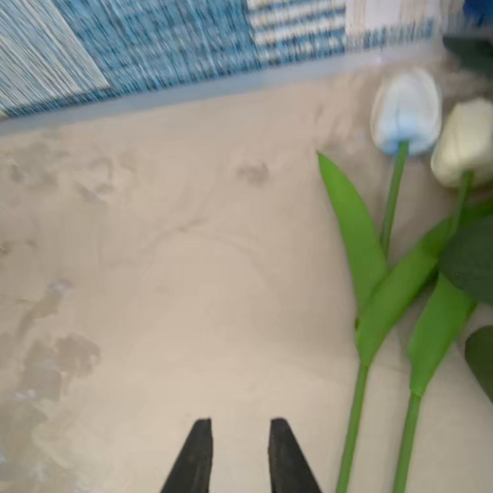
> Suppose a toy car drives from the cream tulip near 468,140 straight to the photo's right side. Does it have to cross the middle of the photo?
No
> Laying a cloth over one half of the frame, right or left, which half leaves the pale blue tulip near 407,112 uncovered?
Left
